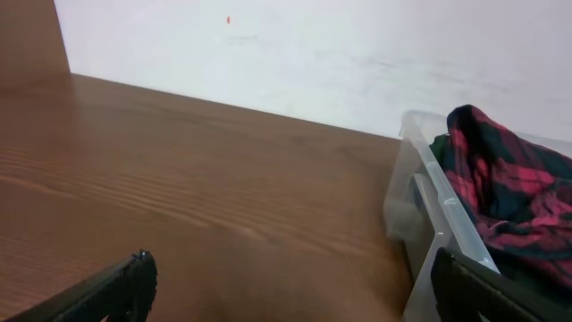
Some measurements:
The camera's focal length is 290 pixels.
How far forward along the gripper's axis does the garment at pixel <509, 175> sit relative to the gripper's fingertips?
Around 135 millimeters

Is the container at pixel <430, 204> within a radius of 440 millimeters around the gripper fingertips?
Yes

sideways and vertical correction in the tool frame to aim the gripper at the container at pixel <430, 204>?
Right 121 millimeters and down 68 millimeters

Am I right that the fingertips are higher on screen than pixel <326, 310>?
Yes

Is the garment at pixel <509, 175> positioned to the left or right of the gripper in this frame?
Right

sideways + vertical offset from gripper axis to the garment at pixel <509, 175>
Right 181 millimeters and down 41 millimeters

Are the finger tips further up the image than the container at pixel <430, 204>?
No

